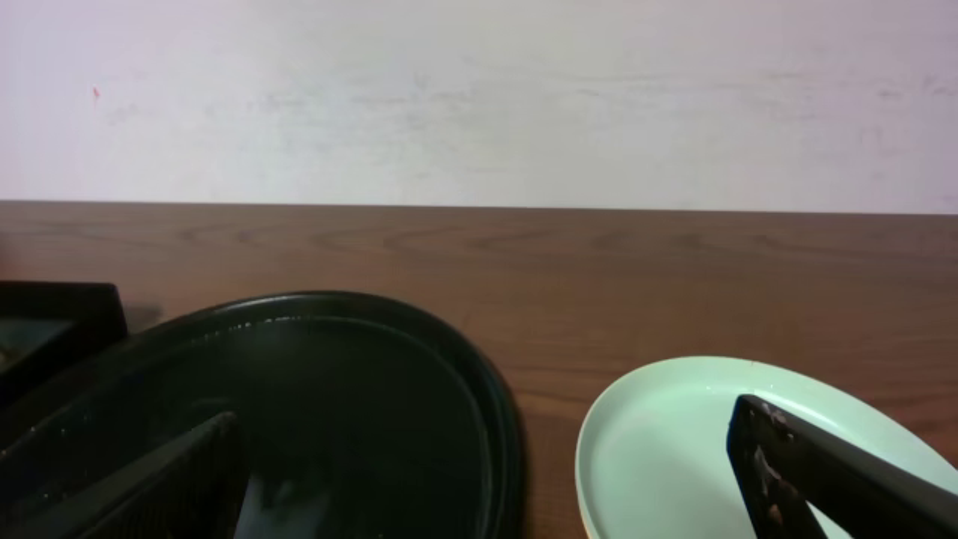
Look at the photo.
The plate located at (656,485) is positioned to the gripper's right.
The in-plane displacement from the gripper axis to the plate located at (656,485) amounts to 9.8 centimeters right and 14.7 centimeters down.
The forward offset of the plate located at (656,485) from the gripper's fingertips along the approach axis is 11.9 centimeters.
